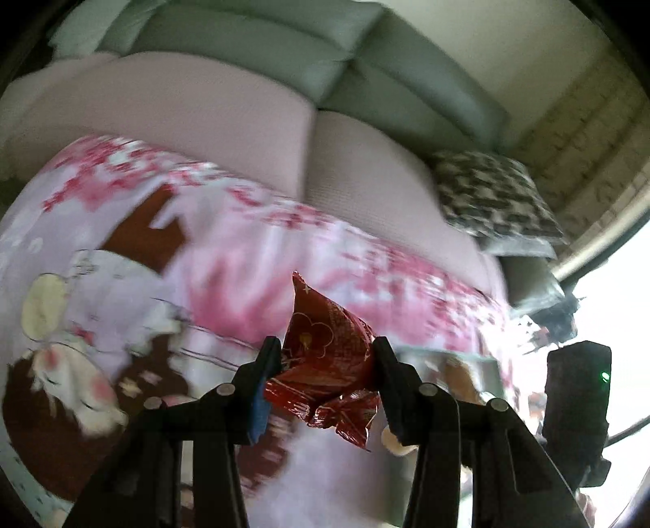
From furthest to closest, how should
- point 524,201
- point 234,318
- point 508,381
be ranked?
point 524,201
point 508,381
point 234,318

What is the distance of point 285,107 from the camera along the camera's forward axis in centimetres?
52.6

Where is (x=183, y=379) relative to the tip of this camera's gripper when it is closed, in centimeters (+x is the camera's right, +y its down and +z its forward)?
(-11.8, 4.9, 4.2)

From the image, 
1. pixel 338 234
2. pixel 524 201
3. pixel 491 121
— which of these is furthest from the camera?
pixel 491 121

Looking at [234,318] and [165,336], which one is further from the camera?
[234,318]

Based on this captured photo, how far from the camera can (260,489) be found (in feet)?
0.514

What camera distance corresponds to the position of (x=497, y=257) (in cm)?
73.7

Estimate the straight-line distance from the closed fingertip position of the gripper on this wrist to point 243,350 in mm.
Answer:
116

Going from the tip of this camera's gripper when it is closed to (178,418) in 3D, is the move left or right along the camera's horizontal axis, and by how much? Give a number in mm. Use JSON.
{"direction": "left", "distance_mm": 48}

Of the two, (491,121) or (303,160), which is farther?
(491,121)

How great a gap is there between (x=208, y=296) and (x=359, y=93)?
827mm

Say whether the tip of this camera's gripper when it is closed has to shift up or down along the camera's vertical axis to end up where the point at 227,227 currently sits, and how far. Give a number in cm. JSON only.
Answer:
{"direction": "up", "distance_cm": 9.3}

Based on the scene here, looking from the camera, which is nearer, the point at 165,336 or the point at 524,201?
the point at 165,336

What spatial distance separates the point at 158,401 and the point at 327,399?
0.222 ft

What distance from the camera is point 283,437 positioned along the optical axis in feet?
0.637

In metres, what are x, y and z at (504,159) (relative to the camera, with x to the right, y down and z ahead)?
(0.639, -0.429, 0.637)

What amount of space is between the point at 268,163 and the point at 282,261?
8.32 inches

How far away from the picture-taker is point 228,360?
0.203 m

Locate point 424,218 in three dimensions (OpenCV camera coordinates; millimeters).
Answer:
(234, -143, 540)

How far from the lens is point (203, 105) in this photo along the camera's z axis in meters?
0.358

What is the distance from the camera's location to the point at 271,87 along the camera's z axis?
0.544 meters

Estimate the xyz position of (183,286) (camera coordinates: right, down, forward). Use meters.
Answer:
(-0.130, 0.006, 0.206)

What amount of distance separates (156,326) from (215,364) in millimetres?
62

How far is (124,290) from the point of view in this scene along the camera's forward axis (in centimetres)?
16.7

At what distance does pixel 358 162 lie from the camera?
52.3 centimetres

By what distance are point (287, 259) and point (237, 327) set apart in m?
0.103

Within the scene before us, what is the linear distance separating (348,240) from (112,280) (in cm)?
30.9
